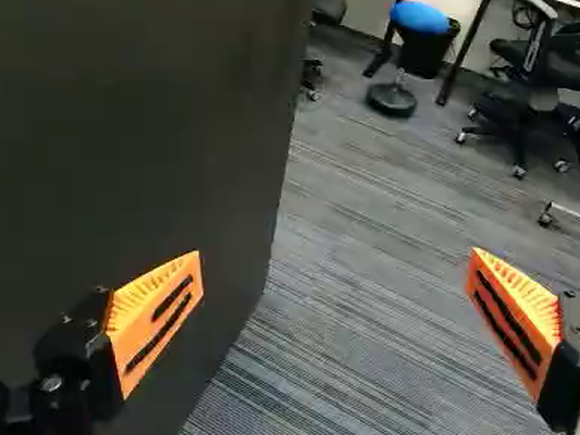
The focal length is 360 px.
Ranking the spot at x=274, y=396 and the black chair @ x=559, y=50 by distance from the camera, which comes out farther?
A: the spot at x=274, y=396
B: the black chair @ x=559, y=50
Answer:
B
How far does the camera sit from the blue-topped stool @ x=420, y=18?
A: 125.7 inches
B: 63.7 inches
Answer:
B
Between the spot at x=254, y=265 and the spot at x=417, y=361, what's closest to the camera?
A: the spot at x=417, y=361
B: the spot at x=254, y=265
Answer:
B
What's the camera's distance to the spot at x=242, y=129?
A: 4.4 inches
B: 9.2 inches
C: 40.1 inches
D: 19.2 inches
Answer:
D
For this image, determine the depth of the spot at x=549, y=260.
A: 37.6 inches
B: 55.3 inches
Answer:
B
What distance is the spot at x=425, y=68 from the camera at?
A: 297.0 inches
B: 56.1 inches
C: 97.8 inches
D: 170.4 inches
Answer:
C
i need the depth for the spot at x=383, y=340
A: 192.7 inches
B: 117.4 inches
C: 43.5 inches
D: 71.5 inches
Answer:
C
